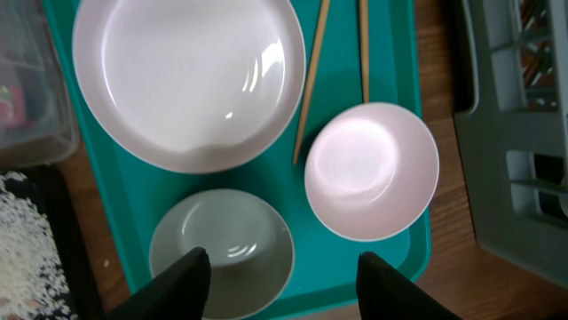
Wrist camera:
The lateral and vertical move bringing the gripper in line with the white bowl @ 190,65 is eight centimetres to the left and four centimetres up.
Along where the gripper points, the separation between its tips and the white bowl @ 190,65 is nineteen centimetres.
